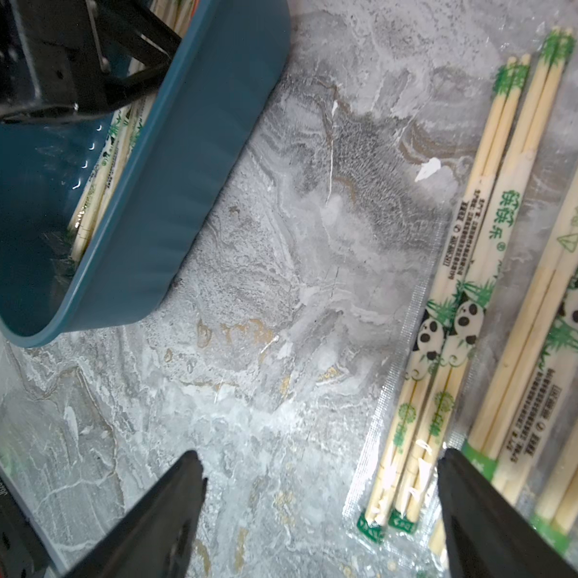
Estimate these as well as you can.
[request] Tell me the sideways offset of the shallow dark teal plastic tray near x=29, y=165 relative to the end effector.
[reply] left by 0.222m
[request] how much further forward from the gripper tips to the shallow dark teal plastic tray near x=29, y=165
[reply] 0.188m
